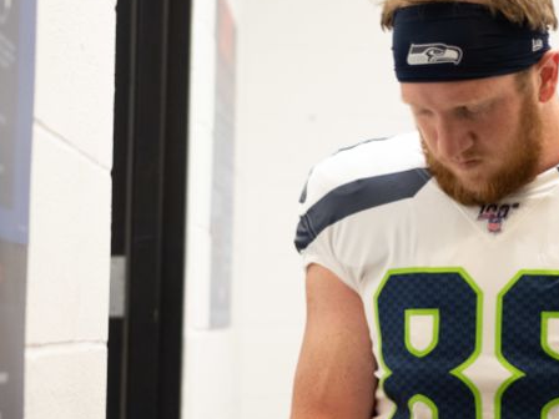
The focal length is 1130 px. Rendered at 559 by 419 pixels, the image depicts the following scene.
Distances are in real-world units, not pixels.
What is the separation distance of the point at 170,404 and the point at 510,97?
1.26 m

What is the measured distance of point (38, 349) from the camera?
48.3 inches

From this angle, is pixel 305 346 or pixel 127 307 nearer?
pixel 305 346

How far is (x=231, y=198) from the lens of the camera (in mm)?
3390

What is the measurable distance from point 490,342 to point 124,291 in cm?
119

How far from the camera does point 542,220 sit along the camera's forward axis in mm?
1388

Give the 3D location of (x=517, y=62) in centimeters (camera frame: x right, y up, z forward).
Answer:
(30, 19, 141)

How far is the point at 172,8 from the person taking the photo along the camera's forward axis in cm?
251

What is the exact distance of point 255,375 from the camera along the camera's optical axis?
12.0 feet

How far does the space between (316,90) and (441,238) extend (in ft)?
7.73

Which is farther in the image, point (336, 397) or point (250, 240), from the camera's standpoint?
point (250, 240)

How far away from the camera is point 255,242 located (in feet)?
12.2

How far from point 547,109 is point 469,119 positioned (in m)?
0.12

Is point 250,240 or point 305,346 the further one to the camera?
point 250,240

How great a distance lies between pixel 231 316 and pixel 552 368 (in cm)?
212

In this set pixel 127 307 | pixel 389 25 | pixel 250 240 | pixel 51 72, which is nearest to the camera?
pixel 51 72

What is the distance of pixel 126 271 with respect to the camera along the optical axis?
2.42 m

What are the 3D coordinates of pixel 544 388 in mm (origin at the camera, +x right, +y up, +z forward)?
(320, -217, 1337)

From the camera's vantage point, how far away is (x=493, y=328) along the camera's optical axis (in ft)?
4.49

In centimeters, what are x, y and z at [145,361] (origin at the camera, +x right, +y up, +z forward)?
(-27, -32, 240)

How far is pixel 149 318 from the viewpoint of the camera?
2404 millimetres

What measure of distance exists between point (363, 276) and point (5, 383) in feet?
1.82

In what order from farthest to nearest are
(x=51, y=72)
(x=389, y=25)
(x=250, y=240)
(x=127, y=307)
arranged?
(x=250, y=240) → (x=127, y=307) → (x=389, y=25) → (x=51, y=72)
